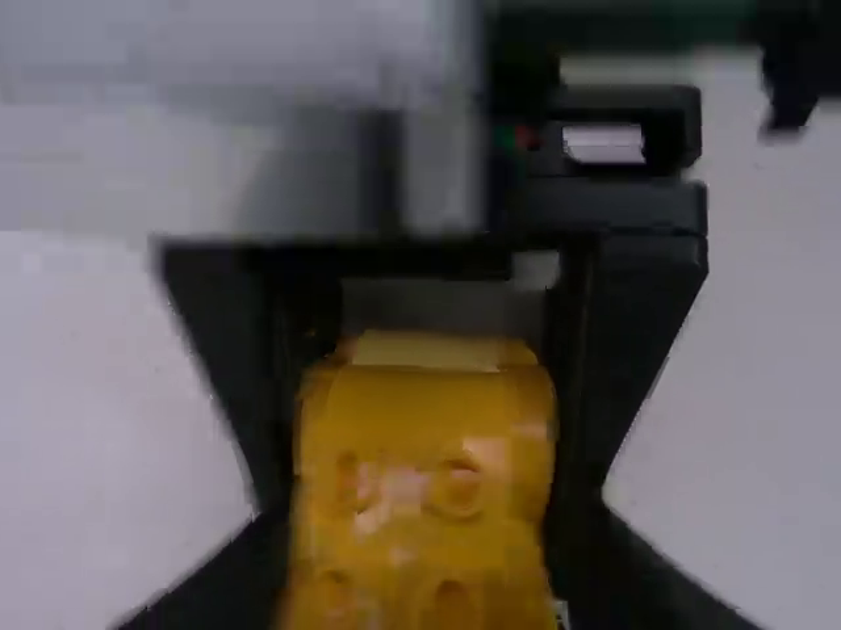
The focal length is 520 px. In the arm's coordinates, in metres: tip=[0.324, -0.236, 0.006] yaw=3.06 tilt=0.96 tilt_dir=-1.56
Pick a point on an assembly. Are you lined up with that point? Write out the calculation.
Assembly: at (421, 487)
Where the gripper would land if lowered vertically: (434, 505)
Gap right in the image ≈ 0.000 m
Gap up in the image ≈ 0.000 m
Image right, in the arm's axes = (cos(yaw), sin(yaw)) = (cos(3.06), sin(3.06)) = (-0.997, 0.082)
Image up, in the arm's axes = (-sin(yaw), cos(yaw)) = (-0.082, -0.997)
Move = gap right × image right + gap up × image up = 0.000 × (-0.997, 0.082) + 0.000 × (-0.082, -0.997) = (0.000, 0.000) m
Target = tip + move = (0.324, -0.236) + (0.000, 0.000) = (0.324, -0.236) m
Distance to move = √(0.000² + 0.000²) = 0.000 m
Lined up (within 0.02 m)? 0.000 < 0.02, so yes
